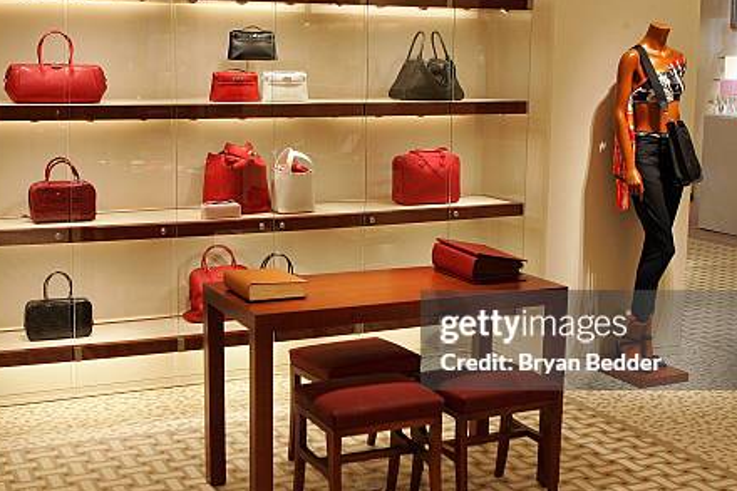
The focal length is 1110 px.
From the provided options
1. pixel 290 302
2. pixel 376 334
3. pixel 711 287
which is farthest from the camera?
pixel 711 287

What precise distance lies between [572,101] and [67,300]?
2.59m

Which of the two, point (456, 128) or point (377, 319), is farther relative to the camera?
point (456, 128)

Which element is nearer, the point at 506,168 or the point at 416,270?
the point at 416,270

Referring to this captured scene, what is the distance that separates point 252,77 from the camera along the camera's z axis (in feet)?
16.7

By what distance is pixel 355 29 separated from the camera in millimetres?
5347

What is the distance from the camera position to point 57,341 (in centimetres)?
476

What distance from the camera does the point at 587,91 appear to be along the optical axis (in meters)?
5.48

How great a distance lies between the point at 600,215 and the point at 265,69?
185cm

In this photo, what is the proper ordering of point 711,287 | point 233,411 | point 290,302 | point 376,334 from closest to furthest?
1. point 290,302
2. point 233,411
3. point 376,334
4. point 711,287

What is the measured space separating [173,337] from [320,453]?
971 millimetres

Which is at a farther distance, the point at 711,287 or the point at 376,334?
the point at 711,287

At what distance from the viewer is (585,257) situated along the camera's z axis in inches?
222

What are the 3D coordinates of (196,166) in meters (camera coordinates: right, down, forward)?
(-0.81, -0.37, 5.18)

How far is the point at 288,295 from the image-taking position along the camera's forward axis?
363 centimetres

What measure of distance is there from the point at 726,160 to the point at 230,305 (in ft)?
24.6

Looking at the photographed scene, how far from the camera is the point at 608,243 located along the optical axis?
569 cm

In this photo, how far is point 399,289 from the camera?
3844 millimetres

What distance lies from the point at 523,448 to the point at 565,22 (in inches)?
84.3

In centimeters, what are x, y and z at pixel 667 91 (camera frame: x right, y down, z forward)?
(140, -72, 523)

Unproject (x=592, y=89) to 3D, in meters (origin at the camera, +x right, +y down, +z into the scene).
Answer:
(1.10, -0.77, 5.49)

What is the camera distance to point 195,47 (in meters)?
5.08

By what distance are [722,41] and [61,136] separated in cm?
1057
